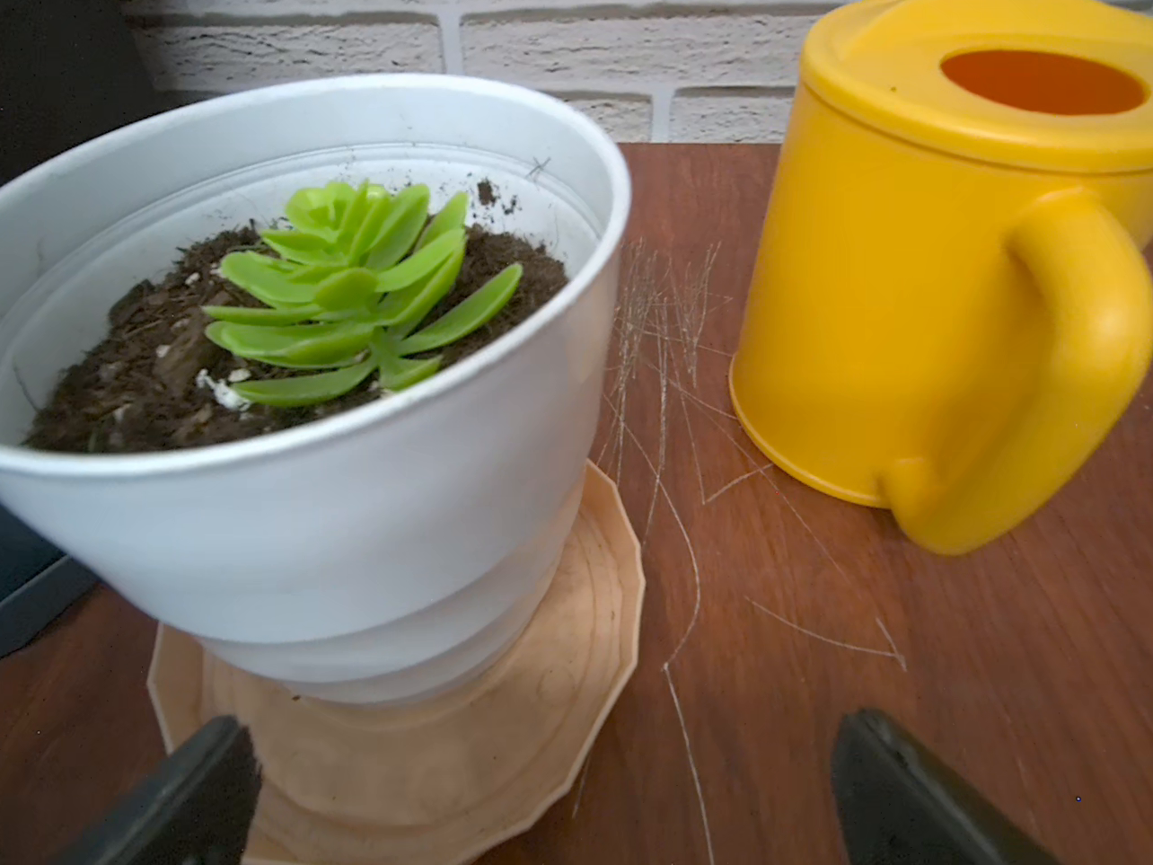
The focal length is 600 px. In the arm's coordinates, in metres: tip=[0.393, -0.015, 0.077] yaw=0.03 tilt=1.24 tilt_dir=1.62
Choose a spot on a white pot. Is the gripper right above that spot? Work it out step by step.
White pot: pixel (347, 546)
Spot straight below the gripper: (573, 848)
Error right in the picture: about -0.027 m
Error up in the picture: about 0.017 m
Picture right, in the arm's axes = (cos(yaw), sin(yaw)) = (cos(0.03), sin(0.03)) = (1.000, 0.030)
Picture up, in the arm's axes = (-sin(yaw), cos(yaw)) = (-0.030, 1.000)
Move = error right * picture right + error up * picture up = -0.027 * (1.000, 0.030) + 0.017 * (-0.030, 1.000) = (-0.028, 0.016) m
Target = tip + move = (0.393, -0.015) + (-0.028, 0.016) = (0.365, 0.001) m
Length of the move = sqrt((-0.028)^2 + 0.016^2) = 0.032 m
Lined up (within 0.02 m)? 0.032 >= 0.02, so no
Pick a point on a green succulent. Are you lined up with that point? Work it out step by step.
Green succulent: pixel (336, 273)
Spot straight below the gripper: (573, 848)
Error right in the picture: about -0.036 m
Error up in the picture: about 0.064 m
Picture right, in the arm's axes = (cos(yaw), sin(yaw)) = (cos(0.03), sin(0.03)) = (1.000, 0.030)
Picture up, in the arm's axes = (-sin(yaw), cos(yaw)) = (-0.030, 1.000)
Move = error right * picture right + error up * picture up = -0.036 * (1.000, 0.030) + 0.064 * (-0.030, 1.000) = (-0.038, 0.063) m
Target = tip + move = (0.393, -0.015) + (-0.038, 0.063) = (0.355, 0.048) m
Length of the move = sqrt((-0.038)^2 + 0.063^2) = 0.074 m
Lined up (within 0.02 m)? 0.074 >= 0.02, so no
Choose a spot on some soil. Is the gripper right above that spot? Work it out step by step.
Soil: pixel (132, 401)
Spot straight below the gripper: (573, 848)
Error right in the picture: about -0.079 m
Error up in the picture: about 0.052 m
Picture right, in the arm's axes = (cos(yaw), sin(yaw)) = (cos(0.03), sin(0.03)) = (1.000, 0.030)
Picture up, in the arm's axes = (-sin(yaw), cos(yaw)) = (-0.030, 1.000)
Move = error right * picture right + error up * picture up = -0.079 * (1.000, 0.030) + 0.052 * (-0.030, 1.000) = (-0.081, 0.050) m
Target = tip + move = (0.393, -0.015) + (-0.081, 0.050) = (0.312, 0.035) m
Length of the move = sqrt((-0.081)^2 + 0.050^2) = 0.095 m
Lined up (within 0.02 m)? 0.095 >= 0.02, so no
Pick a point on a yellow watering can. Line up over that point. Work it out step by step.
Yellow watering can: pixel (1012, 119)
Spot straight below the gripper: (573, 848)
Error right in the picture: about 0.101 m
Error up in the picture: about 0.099 m
Picture right, in the arm's axes = (cos(yaw), sin(yaw)) = (cos(0.03), sin(0.03)) = (1.000, 0.030)
Picture up, in the arm's axes = (-sin(yaw), cos(yaw)) = (-0.030, 1.000)
Move = error right * picture right + error up * picture up = 0.101 * (1.000, 0.030) + 0.099 * (-0.030, 1.000) = (0.098, 0.102) m
Target = tip + move = (0.393, -0.015) + (0.098, 0.102) = (0.491, 0.087) m
Length of the move = sqrt(0.098^2 + 0.102^2) = 0.141 m
Already lined up (within 0.02 m)? 0.141 >= 0.02, so no
